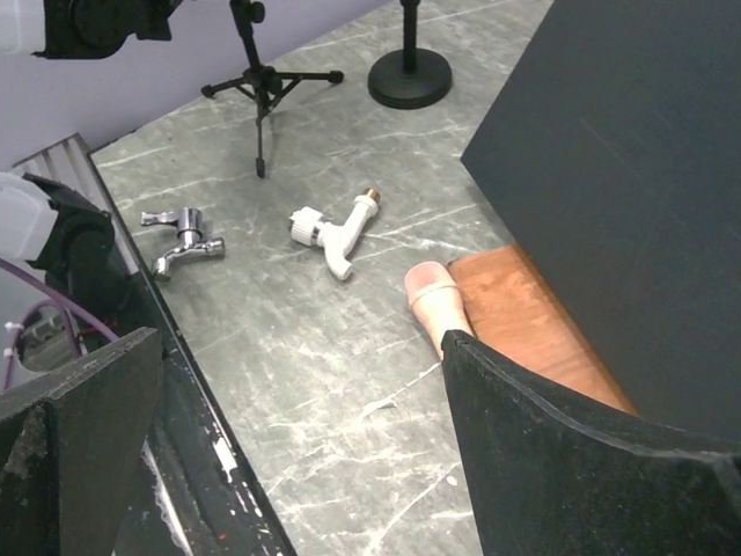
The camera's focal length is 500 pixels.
**Question:** To centre the wooden board at [522, 323] by trimming the frame, which side should I trim, right or left?
**Answer:** left

**Question:** Which side of the image centre has room free of the wooden board at [522, 323], right or left?
**Answer:** left

